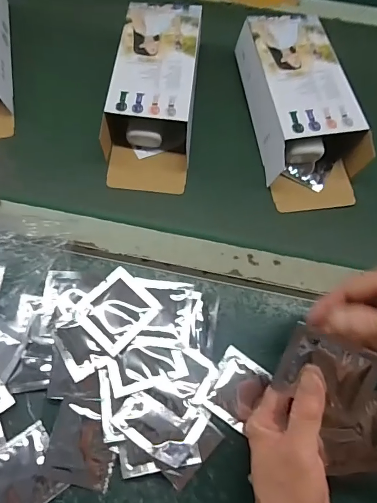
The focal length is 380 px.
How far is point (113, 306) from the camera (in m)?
0.375
